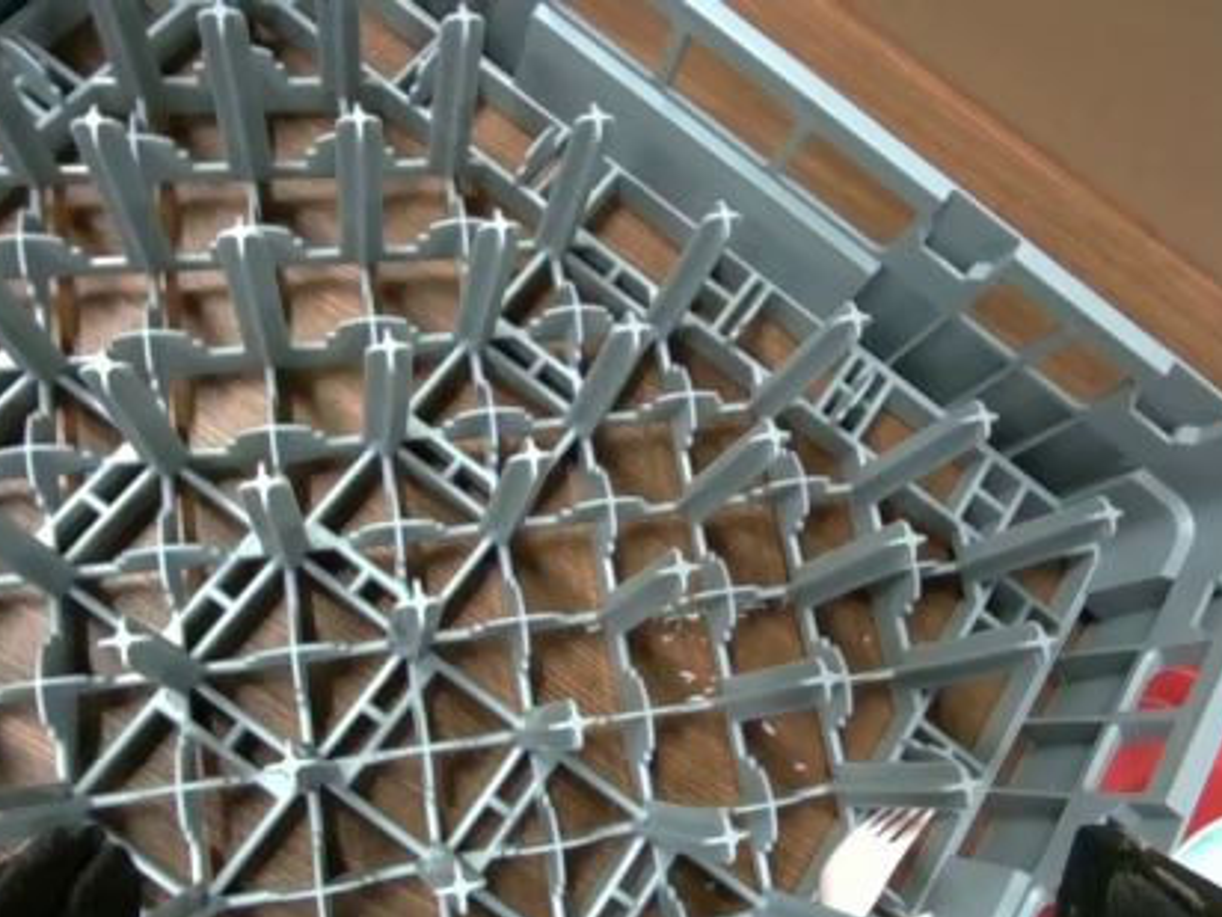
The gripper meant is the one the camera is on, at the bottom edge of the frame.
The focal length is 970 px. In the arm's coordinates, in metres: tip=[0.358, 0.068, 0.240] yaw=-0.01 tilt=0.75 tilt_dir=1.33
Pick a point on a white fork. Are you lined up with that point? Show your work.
White fork: at (852, 871)
Going straight down, the gripper lands at: (442, 826)
Error right in the image ≈ 0.138 m
Error up in the image ≈ -0.014 m
Image right, in the arm's axes = (cos(yaw), sin(yaw)) = (cos(-0.01), sin(-0.01)) = (1.000, -0.010)
Image up, in the arm's axes = (-sin(yaw), cos(yaw)) = (0.010, 1.000)
Move = error right × image right + error up × image up = 0.138 × (1.000, -0.010) + (-0.014) × (0.010, 1.000) = (0.138, -0.015) m
Target = tip + move = (0.358, 0.068) + (0.138, -0.015) = (0.496, 0.053) m
Distance to move = √(0.138² + (-0.015)²) = 0.139 m
Lined up (within 0.02 m)? 0.139 ≥ 0.02, so no
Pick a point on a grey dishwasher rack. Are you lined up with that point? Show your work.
Grey dishwasher rack: at (390, 446)
Going straight down, the gripper lands at: (442, 826)
Error right in the image ≈ -0.025 m
Error up in the image ≈ 0.127 m
Image right, in the arm's axes = (cos(yaw), sin(yaw)) = (cos(-0.01), sin(-0.01)) = (1.000, -0.010)
Image up, in the arm's axes = (-sin(yaw), cos(yaw)) = (0.010, 1.000)
Move = error right × image right + error up × image up = -0.025 × (1.000, -0.010) + 0.127 × (0.010, 1.000) = (-0.024, 0.127) m
Target = tip + move = (0.358, 0.068) + (-0.024, 0.127) = (0.334, 0.195) m
Distance to move = √((-0.024)² + 0.127²) = 0.129 m
Lined up (within 0.02 m)? 0.129 ≥ 0.02, so no
